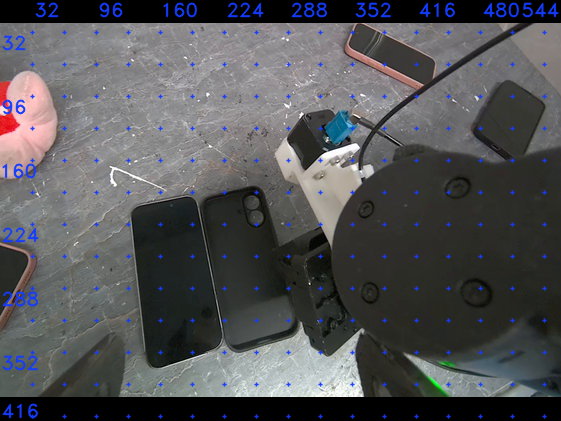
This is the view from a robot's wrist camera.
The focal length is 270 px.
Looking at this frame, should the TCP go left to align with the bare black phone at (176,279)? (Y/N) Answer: Y.
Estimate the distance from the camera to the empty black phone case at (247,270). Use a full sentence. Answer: Looking through the camera, the empty black phone case at (247,270) is about 11.1 inches away.
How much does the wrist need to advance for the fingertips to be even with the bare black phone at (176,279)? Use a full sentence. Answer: The approach depth from the fingertips to the bare black phone at (176,279) is about 5.6 inches.
